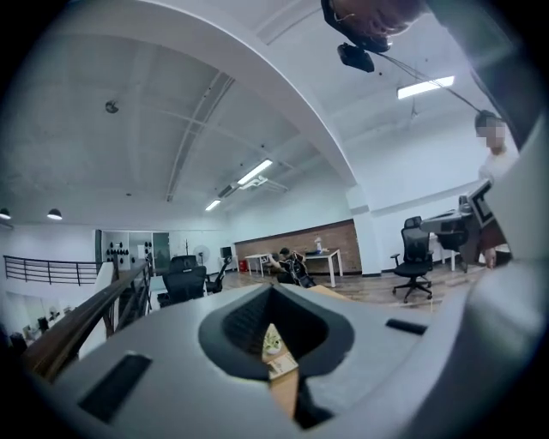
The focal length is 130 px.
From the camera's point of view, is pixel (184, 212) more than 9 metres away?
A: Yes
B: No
B: No
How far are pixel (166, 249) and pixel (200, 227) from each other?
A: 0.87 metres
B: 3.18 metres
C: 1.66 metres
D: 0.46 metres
C: 1.66 metres
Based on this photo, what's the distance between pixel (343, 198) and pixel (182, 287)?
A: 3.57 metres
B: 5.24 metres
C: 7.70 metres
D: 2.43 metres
A: 3.57 metres
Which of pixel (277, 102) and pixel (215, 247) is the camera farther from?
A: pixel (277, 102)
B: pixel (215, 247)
B: pixel (215, 247)
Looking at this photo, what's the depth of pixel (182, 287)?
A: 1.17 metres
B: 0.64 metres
A: 1.17 metres
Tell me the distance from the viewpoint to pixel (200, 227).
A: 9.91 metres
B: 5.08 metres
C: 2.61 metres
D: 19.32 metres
B: 5.08 metres
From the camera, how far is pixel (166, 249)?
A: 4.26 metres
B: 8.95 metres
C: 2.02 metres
A: 4.26 metres
